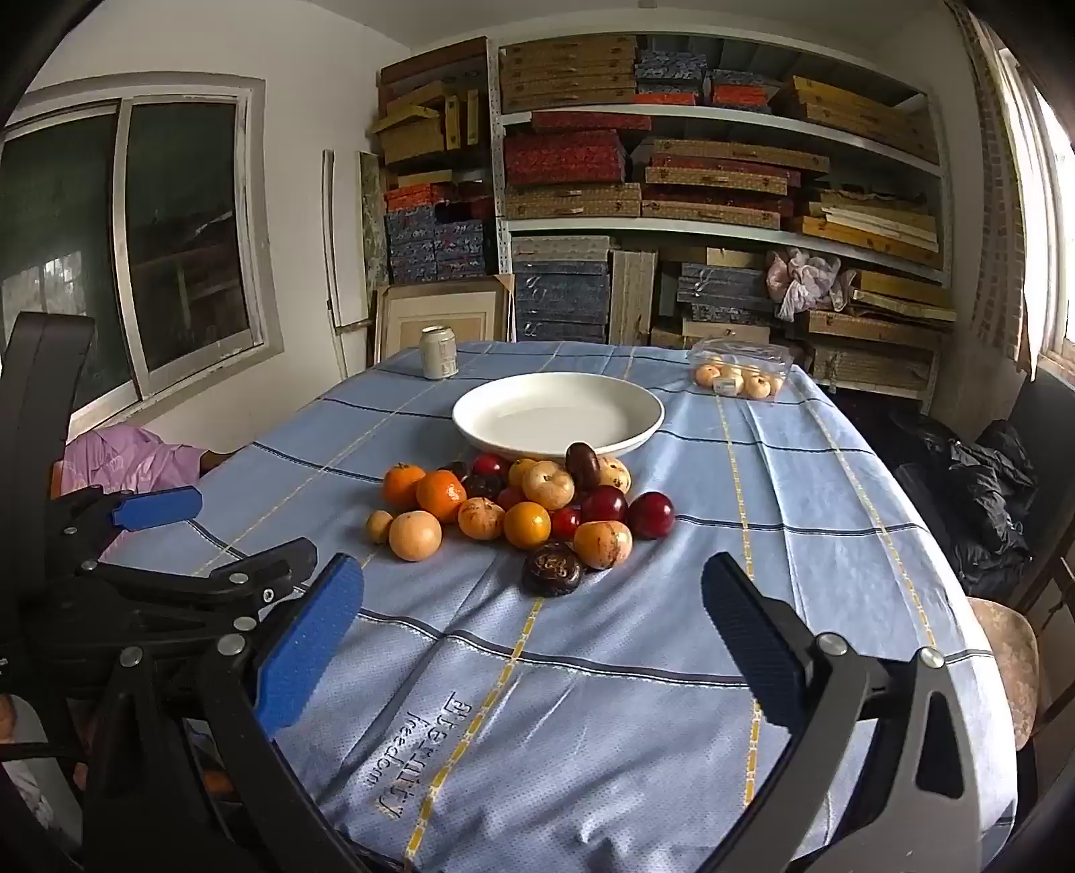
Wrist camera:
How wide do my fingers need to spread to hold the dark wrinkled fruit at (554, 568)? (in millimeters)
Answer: 43mm
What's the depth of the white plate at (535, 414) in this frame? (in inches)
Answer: 21.8in
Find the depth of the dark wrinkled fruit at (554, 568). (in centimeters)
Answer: 28.5cm
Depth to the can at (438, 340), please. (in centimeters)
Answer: 69.9cm
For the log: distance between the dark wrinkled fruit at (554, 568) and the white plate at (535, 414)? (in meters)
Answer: 0.296m
